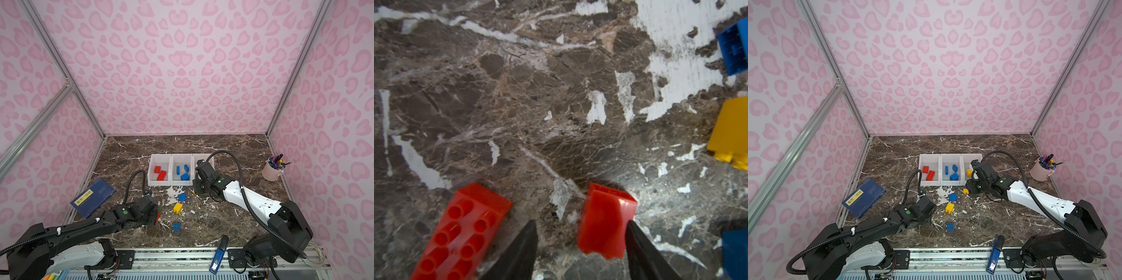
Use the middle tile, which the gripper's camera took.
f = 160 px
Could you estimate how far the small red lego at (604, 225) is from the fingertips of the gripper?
0.021m
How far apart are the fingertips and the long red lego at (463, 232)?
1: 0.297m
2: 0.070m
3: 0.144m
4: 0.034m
2
